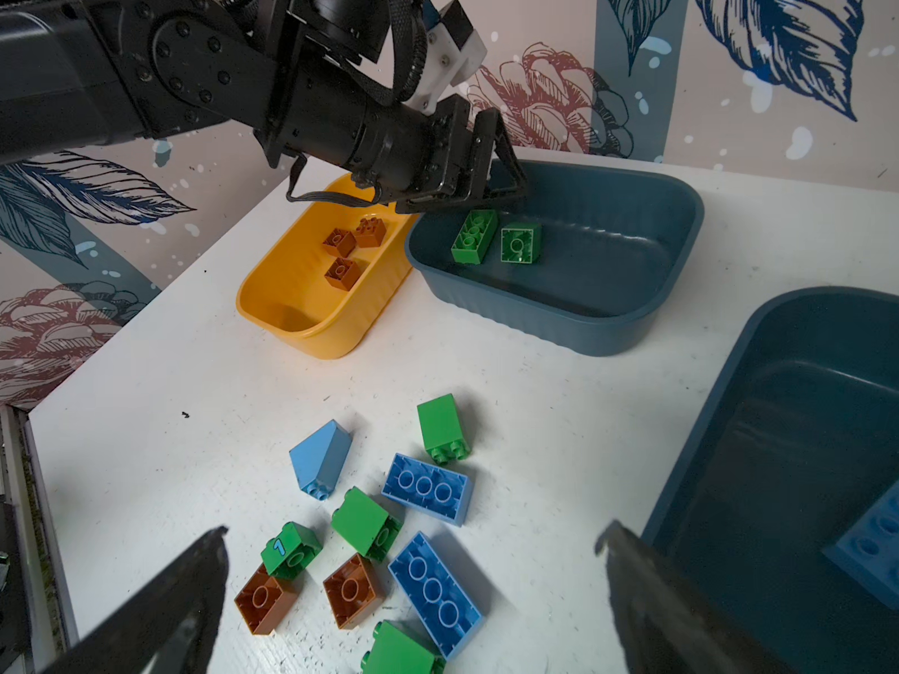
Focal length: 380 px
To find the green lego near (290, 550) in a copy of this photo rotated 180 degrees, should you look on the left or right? Right.
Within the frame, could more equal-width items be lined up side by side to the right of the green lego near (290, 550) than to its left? Yes.
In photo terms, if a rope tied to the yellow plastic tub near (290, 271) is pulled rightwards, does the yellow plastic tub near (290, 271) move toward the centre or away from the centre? Toward the centre.
